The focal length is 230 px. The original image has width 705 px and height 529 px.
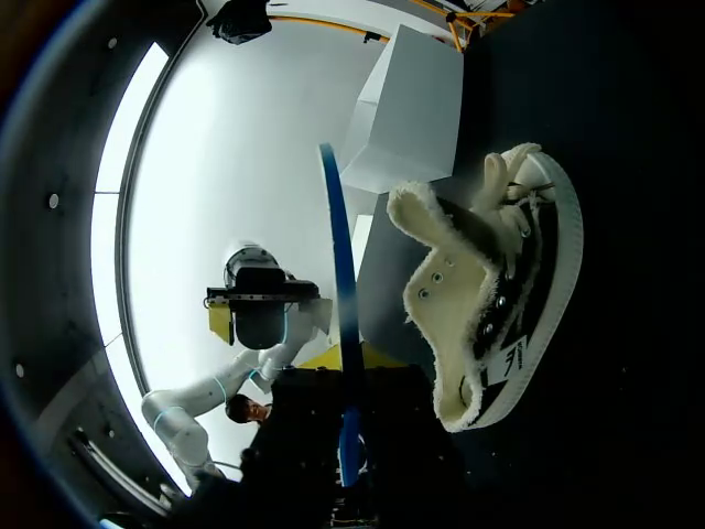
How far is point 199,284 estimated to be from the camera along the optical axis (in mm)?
1457

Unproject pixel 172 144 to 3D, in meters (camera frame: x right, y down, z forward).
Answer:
(-1.386, -0.900, 1.183)

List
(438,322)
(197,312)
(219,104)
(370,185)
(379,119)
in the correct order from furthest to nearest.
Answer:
(197,312), (219,104), (370,185), (379,119), (438,322)

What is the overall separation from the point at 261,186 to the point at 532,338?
5.187 ft

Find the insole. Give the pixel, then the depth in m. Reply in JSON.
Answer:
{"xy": [343, 320], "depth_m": 0.093}

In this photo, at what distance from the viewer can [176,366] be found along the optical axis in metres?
1.462

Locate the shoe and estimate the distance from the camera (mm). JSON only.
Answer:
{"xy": [485, 320], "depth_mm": 112}

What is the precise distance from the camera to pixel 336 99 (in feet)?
4.288

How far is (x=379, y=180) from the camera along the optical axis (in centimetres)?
49.1

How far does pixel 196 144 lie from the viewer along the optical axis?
4.032 feet

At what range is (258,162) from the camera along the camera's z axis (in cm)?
135.3

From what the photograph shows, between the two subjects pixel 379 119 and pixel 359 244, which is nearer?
pixel 379 119

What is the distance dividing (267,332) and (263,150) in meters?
1.436

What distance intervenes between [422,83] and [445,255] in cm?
30.3

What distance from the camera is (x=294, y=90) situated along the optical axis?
1245 millimetres

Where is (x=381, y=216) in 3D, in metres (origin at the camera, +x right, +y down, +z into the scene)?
(0.074, -0.126, 0.618)

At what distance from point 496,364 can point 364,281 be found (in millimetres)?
556

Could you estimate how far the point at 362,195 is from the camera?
1526 mm

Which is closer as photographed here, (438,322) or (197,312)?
(438,322)
